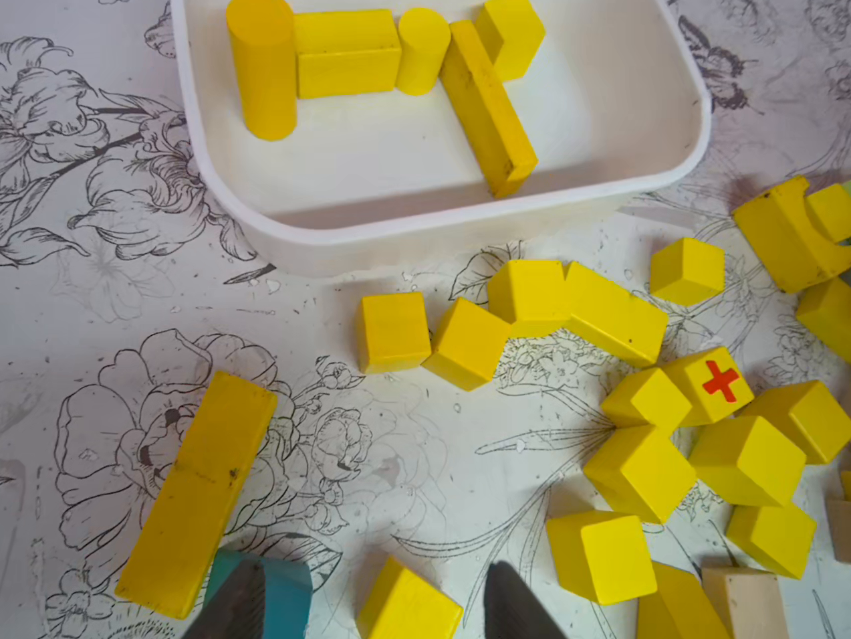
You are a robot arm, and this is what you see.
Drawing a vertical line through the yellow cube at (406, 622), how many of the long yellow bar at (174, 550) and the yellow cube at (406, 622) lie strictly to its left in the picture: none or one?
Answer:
one
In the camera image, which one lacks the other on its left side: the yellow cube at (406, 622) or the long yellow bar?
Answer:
the long yellow bar
